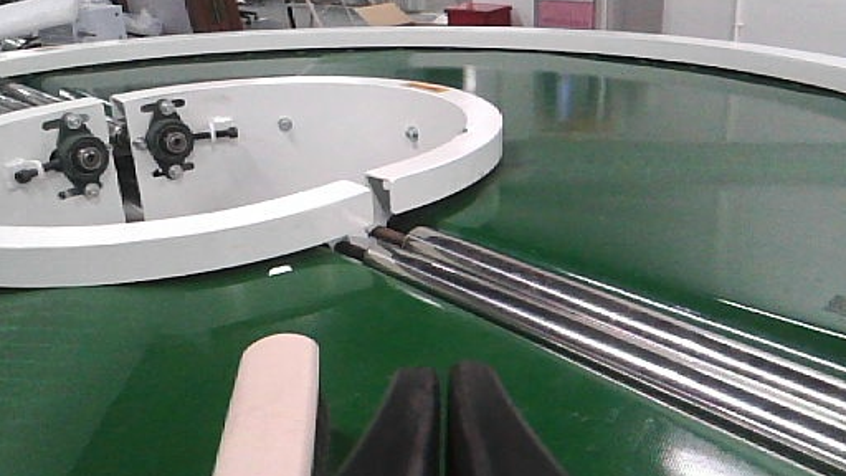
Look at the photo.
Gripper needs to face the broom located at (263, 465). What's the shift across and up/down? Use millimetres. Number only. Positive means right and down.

(-64, +124)

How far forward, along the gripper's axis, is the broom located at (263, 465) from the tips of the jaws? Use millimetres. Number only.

149

